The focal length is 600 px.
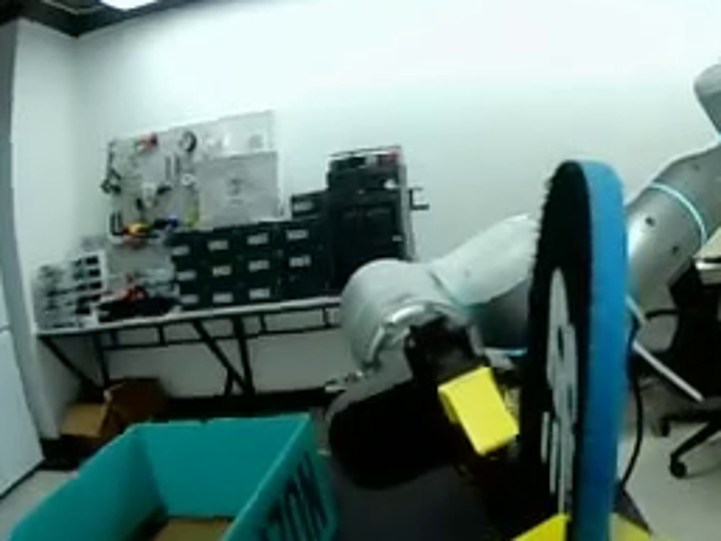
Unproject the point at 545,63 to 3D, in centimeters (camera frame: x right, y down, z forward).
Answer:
(94.7, -115.5, 300.1)

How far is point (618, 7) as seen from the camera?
2.888 m

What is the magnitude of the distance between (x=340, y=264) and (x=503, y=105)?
121.9 cm

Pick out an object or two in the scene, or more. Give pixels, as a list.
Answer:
- insole (579, 354)

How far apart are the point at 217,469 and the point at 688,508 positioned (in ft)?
5.596

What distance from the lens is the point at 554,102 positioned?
3008mm

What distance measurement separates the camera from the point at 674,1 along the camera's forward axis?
2.815 metres

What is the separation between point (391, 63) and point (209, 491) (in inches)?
111.24

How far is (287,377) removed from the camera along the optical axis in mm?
3564

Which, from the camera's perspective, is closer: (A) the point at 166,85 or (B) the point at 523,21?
(B) the point at 523,21

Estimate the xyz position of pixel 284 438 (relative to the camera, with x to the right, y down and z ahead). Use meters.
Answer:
(-0.108, 0.211, 0.751)

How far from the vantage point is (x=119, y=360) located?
384.3 centimetres

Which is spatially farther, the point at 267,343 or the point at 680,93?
the point at 267,343

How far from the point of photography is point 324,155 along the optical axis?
3.316m

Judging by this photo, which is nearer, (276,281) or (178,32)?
(276,281)

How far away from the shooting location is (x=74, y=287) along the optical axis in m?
3.638

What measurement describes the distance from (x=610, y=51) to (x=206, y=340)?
9.343 feet

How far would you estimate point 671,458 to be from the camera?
1.961 metres
